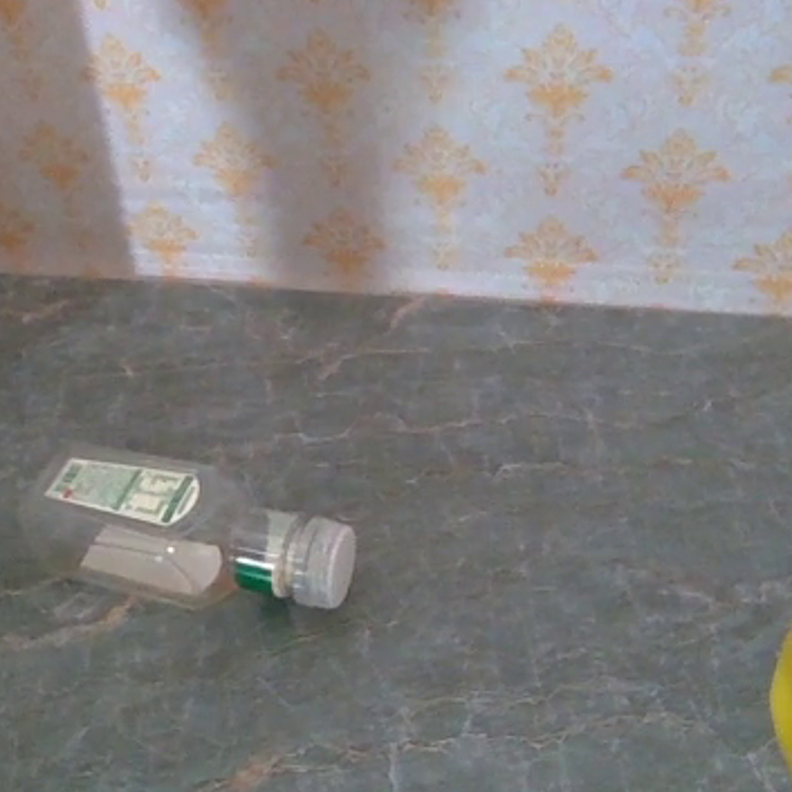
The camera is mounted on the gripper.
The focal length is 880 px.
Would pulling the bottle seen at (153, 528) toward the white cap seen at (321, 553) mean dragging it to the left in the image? No
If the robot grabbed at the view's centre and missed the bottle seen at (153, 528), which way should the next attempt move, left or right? Left
